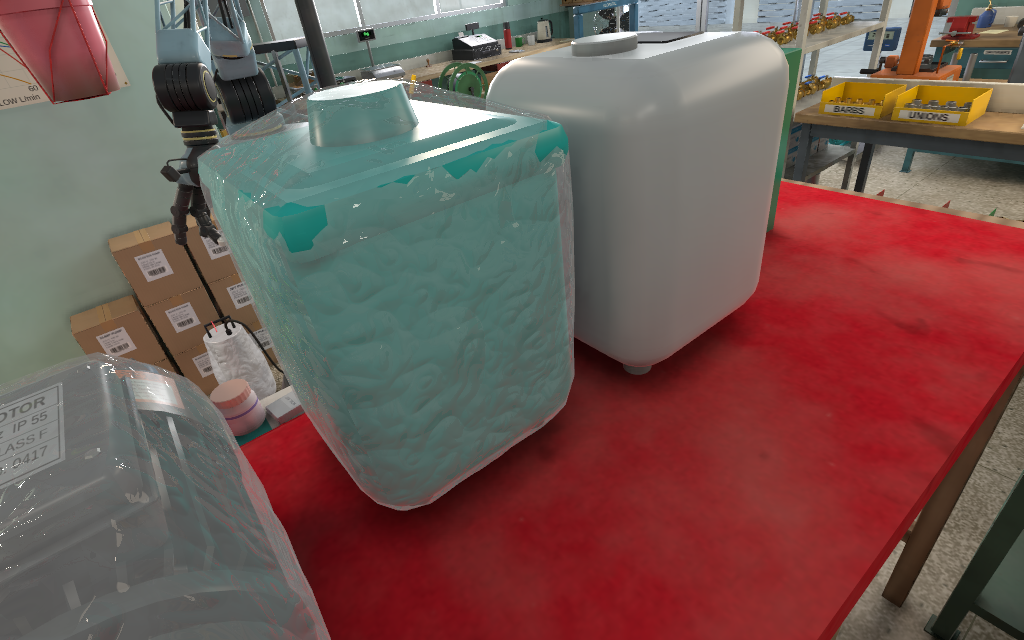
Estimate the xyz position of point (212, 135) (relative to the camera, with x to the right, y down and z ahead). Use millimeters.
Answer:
(-572, -352, 1001)

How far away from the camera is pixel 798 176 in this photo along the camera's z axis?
2.438m

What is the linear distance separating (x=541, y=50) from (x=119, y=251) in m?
4.639

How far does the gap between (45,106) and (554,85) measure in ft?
7.773

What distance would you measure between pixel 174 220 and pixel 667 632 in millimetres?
1125

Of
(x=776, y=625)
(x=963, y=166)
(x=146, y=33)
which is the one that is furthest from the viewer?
(x=963, y=166)

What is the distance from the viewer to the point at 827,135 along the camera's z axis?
7.456 feet

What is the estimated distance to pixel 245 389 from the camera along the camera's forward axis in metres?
1.272

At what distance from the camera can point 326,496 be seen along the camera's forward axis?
56.7cm

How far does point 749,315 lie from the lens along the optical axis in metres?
0.750

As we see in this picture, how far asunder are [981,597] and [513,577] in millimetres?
1369

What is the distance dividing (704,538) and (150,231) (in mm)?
2532

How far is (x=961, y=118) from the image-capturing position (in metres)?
1.896

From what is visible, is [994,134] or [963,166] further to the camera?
[963,166]

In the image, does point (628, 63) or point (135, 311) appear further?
point (135, 311)

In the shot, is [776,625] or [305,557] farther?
[305,557]

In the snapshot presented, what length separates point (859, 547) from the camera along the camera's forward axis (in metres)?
0.449

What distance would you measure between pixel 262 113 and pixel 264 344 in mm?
1391

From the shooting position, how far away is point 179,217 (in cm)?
105.6

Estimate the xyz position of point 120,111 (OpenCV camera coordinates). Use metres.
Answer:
(-1.575, -0.839, 2.110)

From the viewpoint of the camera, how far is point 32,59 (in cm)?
96.7

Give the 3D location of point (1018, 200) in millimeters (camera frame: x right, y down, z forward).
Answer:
(3082, -727, 3190)

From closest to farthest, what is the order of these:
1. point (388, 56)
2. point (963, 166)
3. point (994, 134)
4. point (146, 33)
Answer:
point (994, 134), point (146, 33), point (963, 166), point (388, 56)
